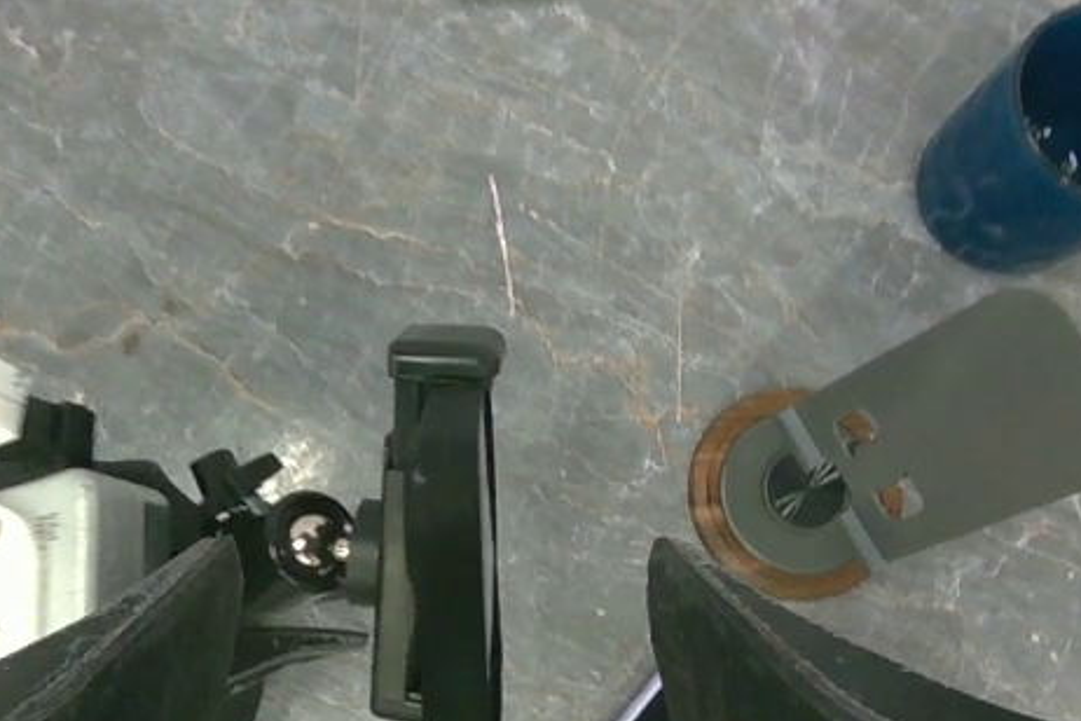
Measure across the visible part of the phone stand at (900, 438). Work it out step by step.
True span ≈ 6.8 cm
Endpoints: (869, 363), (945, 542)
Apparent span = √((945 − 869)² + (542 − 363)²) = 194 px
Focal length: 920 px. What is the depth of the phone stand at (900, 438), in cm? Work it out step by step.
Depth = focal length × true span / apparent span = 920 × 6.8 / 194 = 32.2 cm
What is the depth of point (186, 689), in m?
0.116
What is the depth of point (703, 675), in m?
0.113
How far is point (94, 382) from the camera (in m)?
0.412
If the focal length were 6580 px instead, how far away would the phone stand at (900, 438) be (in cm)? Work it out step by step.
Depth = focal length × true span / apparent span = 6580 × 6.8 / 194 = 230.6 cm
